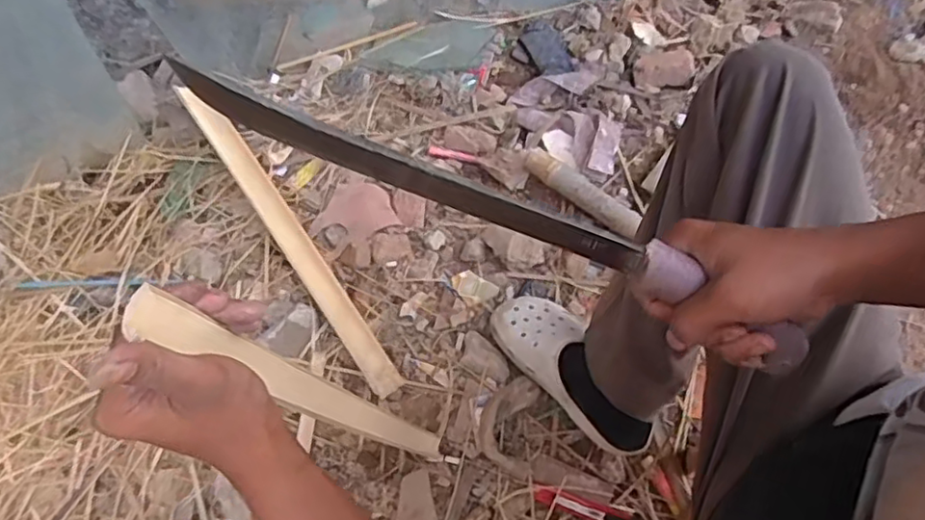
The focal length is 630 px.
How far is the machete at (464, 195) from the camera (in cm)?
37.2
